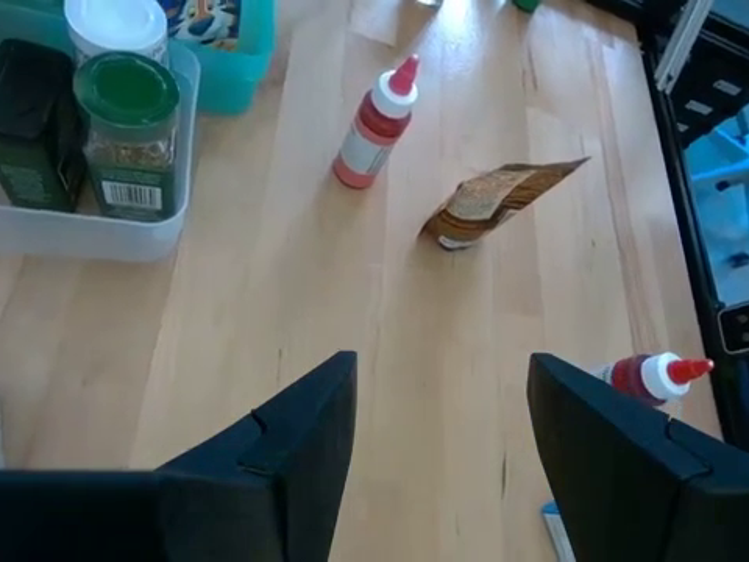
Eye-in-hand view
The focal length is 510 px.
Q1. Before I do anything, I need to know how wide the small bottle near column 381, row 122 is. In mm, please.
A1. 32 millimetres.

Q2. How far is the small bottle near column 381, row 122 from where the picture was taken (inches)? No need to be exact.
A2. 13 inches.

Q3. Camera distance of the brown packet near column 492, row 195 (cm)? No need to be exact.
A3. 35 centimetres.

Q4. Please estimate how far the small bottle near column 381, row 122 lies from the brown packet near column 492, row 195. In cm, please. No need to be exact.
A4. 9 centimetres.

